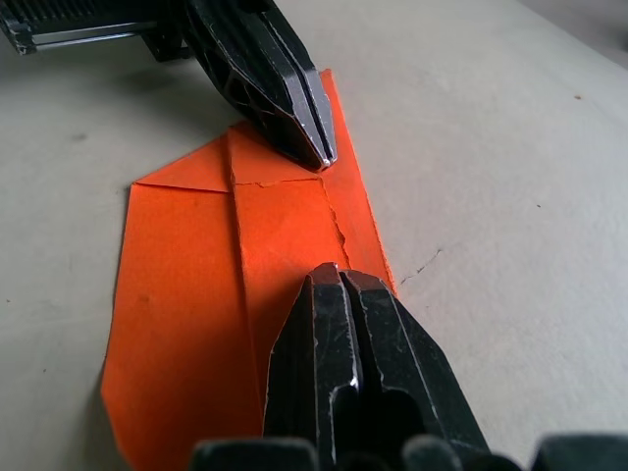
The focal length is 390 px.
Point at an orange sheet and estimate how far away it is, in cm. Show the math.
Position in the image: (230, 225)
Edges: (106, 361), (369, 208)
Size in pixels = √((369 - 106)² + (361 - 208)²) = 304 px
Physical size ≈ 8.4 cm
Depth = focal length × physical size / size in pixels = 390 × 8.4 / 304 = 10.8 cm
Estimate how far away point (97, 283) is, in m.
0.099
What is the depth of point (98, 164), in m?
0.122
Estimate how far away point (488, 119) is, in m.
0.163
